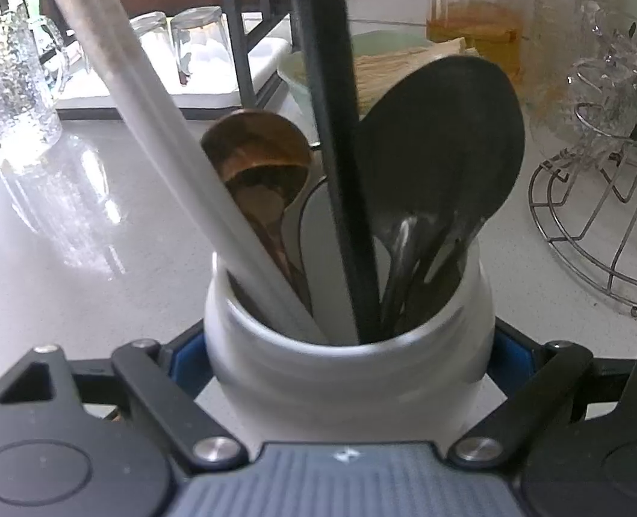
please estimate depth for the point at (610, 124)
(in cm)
roughly 24.0 cm
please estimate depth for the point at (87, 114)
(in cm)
roughly 44.7 cm
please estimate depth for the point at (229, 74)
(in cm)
roughly 41.6 cm
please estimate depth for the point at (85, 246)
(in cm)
roughly 33.4 cm
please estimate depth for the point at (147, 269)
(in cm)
roughly 31.2 cm
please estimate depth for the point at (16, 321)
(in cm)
roughly 28.4 cm
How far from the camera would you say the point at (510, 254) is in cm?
roughly 28.9 cm
